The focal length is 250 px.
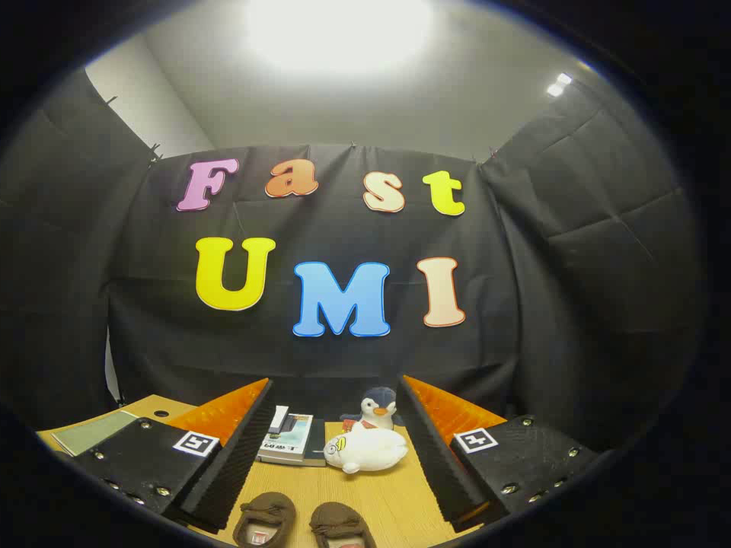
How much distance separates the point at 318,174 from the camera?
102.9 cm

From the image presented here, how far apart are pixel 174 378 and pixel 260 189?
100.7cm

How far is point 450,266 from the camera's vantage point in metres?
0.948

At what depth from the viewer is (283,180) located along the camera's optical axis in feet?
3.297

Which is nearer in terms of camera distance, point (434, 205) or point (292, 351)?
point (292, 351)

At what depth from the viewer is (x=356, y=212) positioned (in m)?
0.990

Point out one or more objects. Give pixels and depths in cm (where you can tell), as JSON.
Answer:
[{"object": "worktop", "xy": [368, 498]}, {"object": "book", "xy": [291, 441], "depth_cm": 44.3}, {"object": "pale green sheet", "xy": [90, 431]}, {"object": "white plush toy", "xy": [368, 449], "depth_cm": 40.6}, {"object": "penguin toy", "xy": [379, 407], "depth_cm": 54.3}]

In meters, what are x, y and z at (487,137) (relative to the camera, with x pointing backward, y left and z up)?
(-2.128, -1.407, 1.732)

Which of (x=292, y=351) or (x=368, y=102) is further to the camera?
(x=368, y=102)

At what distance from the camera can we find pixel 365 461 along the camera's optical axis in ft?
1.238

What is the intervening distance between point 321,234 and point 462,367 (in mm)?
793

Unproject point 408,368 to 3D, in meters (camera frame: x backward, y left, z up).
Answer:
(-0.826, -0.161, -0.384)

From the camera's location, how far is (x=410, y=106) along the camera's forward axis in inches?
75.36

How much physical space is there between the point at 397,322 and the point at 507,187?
2.868 feet

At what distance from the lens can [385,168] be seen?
3.548 feet

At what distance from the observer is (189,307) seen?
79.3 centimetres

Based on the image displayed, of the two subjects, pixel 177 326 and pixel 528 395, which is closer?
pixel 528 395

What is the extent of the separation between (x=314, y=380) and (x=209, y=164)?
124.6cm
